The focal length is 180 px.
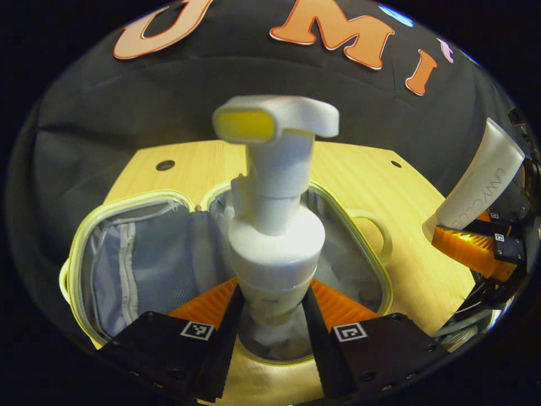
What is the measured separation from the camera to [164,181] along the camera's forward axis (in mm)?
390

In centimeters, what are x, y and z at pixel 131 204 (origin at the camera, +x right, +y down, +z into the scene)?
(-23.7, 0.2, 24.1)

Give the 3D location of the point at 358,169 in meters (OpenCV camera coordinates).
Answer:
(0.289, -0.127, 0.537)

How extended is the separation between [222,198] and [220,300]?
0.215m

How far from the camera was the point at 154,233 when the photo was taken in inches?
9.28

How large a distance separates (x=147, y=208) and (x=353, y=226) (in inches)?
13.18

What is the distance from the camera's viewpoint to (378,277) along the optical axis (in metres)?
0.191

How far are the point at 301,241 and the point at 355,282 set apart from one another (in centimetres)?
21.3

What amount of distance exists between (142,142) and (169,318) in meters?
0.607

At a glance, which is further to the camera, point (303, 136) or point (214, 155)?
point (214, 155)

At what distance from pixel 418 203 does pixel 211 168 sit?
651 millimetres

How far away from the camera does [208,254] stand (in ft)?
0.641

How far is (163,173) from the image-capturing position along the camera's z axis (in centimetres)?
41.2

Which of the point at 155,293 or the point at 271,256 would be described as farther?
the point at 155,293

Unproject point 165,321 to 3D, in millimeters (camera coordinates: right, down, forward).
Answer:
(-54, 67, 60)

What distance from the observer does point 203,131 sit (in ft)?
1.621

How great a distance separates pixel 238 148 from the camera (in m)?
0.542

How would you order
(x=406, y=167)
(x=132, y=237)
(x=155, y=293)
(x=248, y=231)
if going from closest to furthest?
1. (x=248, y=231)
2. (x=155, y=293)
3. (x=132, y=237)
4. (x=406, y=167)

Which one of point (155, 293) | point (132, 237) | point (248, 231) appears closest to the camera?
point (248, 231)

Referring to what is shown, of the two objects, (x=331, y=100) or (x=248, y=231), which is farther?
(x=331, y=100)

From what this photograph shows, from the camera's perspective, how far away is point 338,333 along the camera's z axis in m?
0.058

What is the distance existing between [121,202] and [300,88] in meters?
0.550

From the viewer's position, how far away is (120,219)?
234mm
